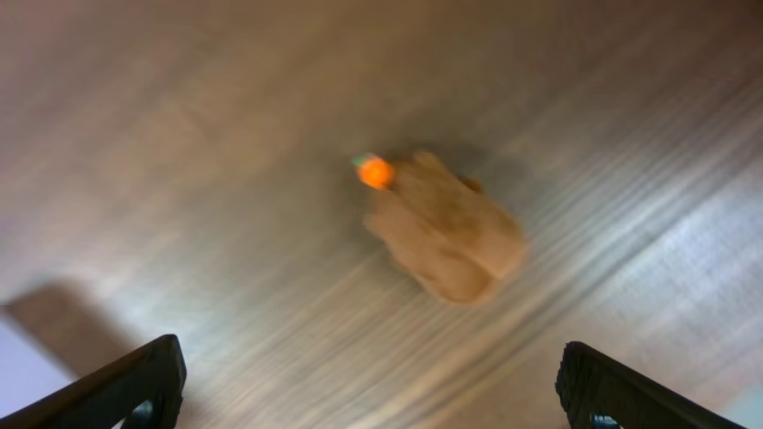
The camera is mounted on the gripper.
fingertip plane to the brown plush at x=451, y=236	0.157 m.
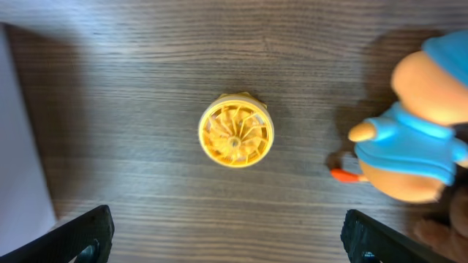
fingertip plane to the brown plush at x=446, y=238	0.062 m.
